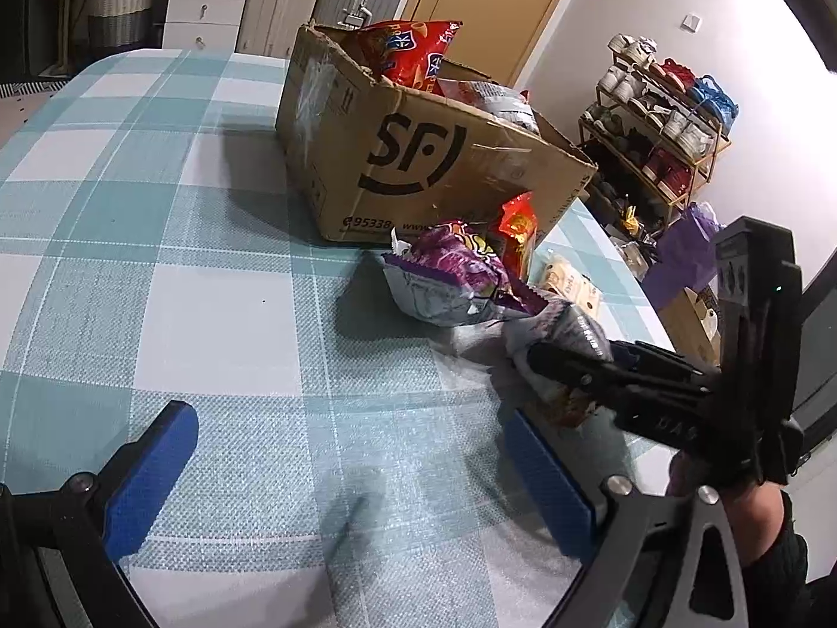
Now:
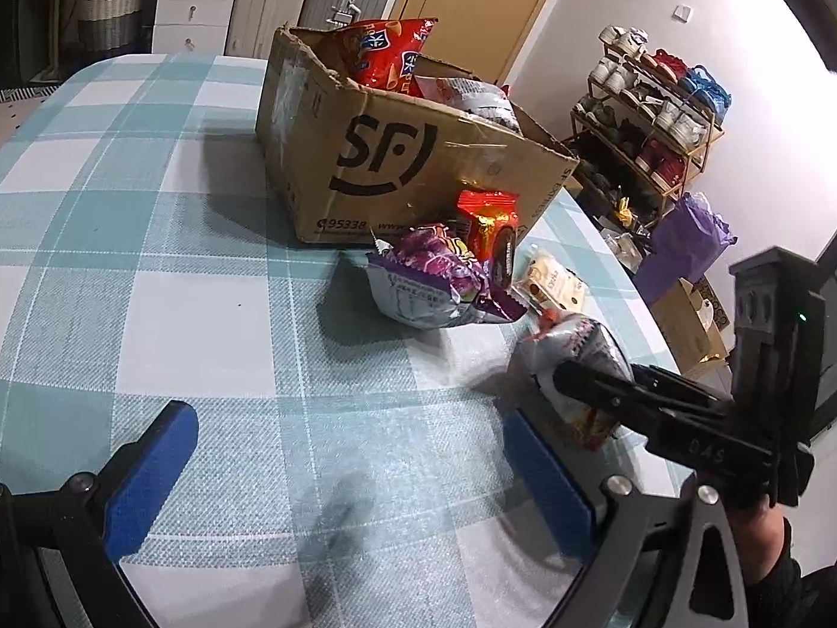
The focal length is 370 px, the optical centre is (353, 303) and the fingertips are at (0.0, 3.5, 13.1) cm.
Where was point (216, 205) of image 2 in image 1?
[237, 200]
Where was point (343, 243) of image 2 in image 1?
[368, 242]
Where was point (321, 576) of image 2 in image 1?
[349, 579]
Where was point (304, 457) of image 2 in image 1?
[331, 457]
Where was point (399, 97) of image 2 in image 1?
[431, 97]
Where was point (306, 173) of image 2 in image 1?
[333, 170]
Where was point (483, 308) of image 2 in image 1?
[502, 304]
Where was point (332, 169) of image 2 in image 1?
[362, 167]
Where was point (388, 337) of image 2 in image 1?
[407, 334]
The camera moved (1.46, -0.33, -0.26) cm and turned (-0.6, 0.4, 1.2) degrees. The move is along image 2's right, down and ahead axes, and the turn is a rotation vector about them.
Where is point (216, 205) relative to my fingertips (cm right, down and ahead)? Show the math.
Same point in image 1: (237, 200)
Lens distortion: too large to triangulate
Estimated depth ≈ 27.1 cm
Right of the camera ≈ -10.8 cm
Down from the camera ≈ -7.8 cm
Offset = (right, down, depth) − fingertips = (-10.8, -7.8, 27.1) − (0.0, 3.5, 13.1) = (-10.8, -11.3, 14.0) cm
Between the fingers? no
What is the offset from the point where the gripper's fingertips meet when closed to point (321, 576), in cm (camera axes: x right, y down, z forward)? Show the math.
Same point in image 1: (349, 579)
Lens distortion: too large to triangulate
Estimated depth ≈ 14.1 cm
Right of the camera ≈ -1.5 cm
Down from the camera ≈ 13.1 cm
Offset = (right, down, depth) − fingertips = (-1.5, 13.1, 14.1) − (0.0, 3.5, 13.1) = (-1.5, 9.6, 1.0) cm
Between the fingers? no
